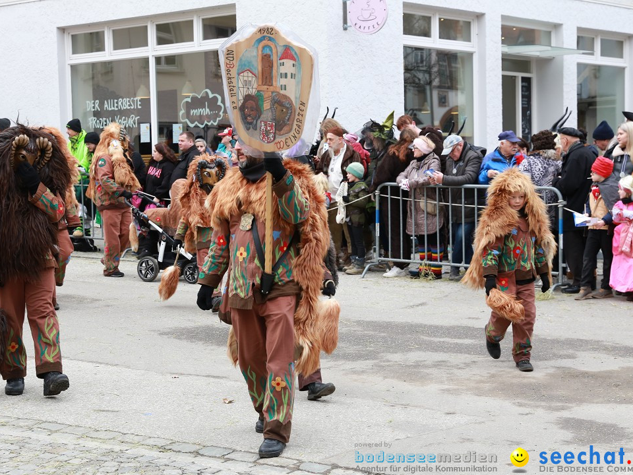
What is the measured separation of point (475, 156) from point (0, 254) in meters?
7.01

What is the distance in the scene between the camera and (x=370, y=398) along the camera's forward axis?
670cm

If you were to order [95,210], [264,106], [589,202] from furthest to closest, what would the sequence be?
[95,210], [589,202], [264,106]

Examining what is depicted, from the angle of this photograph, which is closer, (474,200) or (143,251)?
(474,200)

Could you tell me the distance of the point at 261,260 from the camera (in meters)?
5.48

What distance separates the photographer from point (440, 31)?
16399 mm

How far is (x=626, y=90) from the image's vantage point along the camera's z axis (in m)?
19.8

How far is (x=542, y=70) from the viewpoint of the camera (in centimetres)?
1831

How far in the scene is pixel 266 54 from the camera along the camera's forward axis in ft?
17.7

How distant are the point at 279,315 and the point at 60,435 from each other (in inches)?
68.3

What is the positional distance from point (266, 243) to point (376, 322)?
4.52 meters

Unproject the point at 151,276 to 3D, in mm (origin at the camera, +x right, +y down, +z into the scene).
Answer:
(-2347, 558, 12789)

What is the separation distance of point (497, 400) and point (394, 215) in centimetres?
635

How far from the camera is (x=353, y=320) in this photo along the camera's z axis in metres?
9.88

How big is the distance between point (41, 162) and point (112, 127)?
6.24 meters

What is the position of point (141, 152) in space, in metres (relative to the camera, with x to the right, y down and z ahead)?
(-3.44, -1.68, 17.70)

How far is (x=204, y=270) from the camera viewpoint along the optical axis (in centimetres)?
575

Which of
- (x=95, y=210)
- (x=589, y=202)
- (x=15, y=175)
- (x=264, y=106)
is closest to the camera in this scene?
(x=264, y=106)

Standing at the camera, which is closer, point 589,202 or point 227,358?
point 227,358

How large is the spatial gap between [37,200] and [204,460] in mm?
2584

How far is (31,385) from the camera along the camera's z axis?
23.9 feet

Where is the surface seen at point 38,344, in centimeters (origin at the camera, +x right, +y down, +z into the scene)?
(-210, 81, 680)

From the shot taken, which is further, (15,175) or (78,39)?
(78,39)
